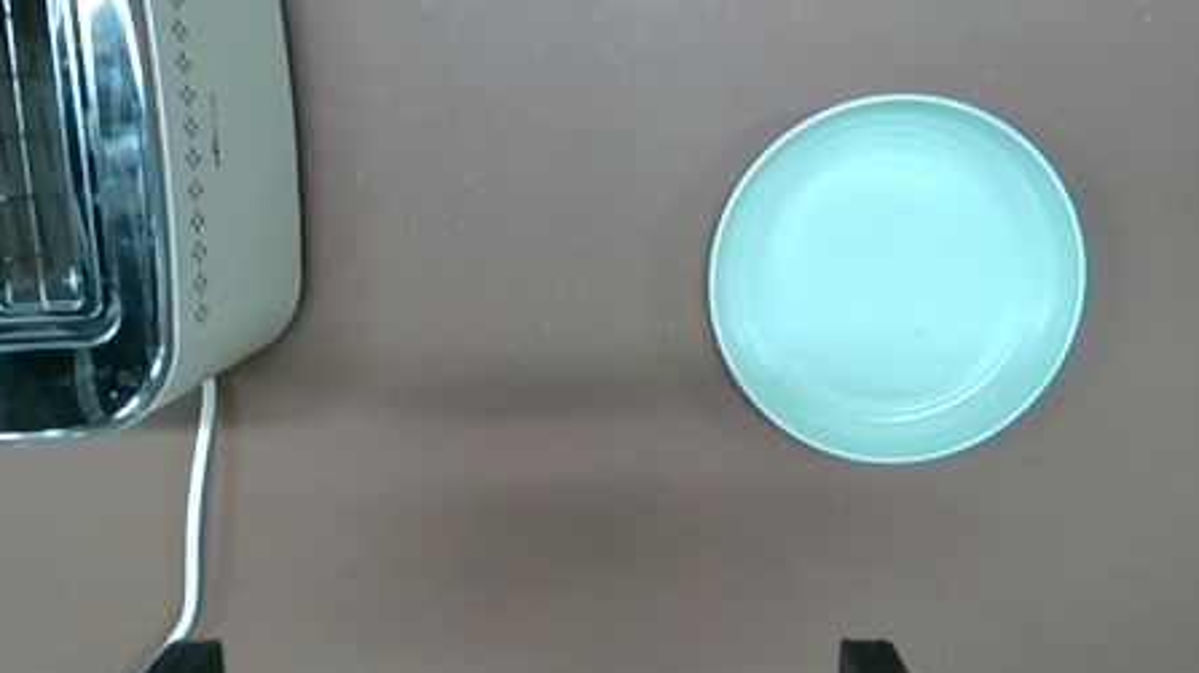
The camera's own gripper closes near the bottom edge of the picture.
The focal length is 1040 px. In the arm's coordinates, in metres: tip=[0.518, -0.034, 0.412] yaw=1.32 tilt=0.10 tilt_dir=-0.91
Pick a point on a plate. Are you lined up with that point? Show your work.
Plate: pixel (899, 258)
Going straight down, the gripper lands at: (630, 253)
Offset right in the picture ≈ 0.148 m
Offset up in the picture ≈ -0.002 m
Picture right, in the arm's axes = (cos(yaw), sin(yaw)) = (cos(1.32), sin(1.32)) = (0.248, 0.969)
Picture up, in the arm's axes = (-sin(yaw), cos(yaw)) = (-0.969, 0.248)
Move = offset right × picture right + offset up × picture up = 0.148 × (0.248, 0.969) + (-0.002) × (-0.969, 0.248) = (0.039, 0.143) m
New position = tip + move = (0.518, -0.034) + (0.039, 0.143) = (0.557, 0.109) m
Distance to move = √(0.039² + 0.143²) = 0.148 m
Lined up (within 0.02 m)? 0.148 ≥ 0.02, so no
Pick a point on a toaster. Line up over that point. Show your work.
Toaster: pixel (22, 54)
Going straight down, the gripper lands at: (630, 253)
Offset right in the picture ≈ -0.250 m
Offset up in the picture ≈ 0.110 m
Picture right, in the arm's axes = (cos(yaw), sin(yaw)) = (cos(1.32), sin(1.32)) = (0.248, 0.969)
Picture up, in the arm's axes = (-sin(yaw), cos(yaw)) = (-0.969, 0.248)
Move = offset right × picture right + offset up × picture up = -0.250 × (0.248, 0.969) + 0.110 × (-0.969, 0.248) = (-0.169, -0.215) m
New position = tip + move = (0.518, -0.034) + (-0.169, -0.215) = (0.349, -0.249) m
Distance to move = √((-0.169)² + (-0.215)²) = 0.273 m
Lined up before moving (within 0.02 m)? 0.273 ≥ 0.02, so no
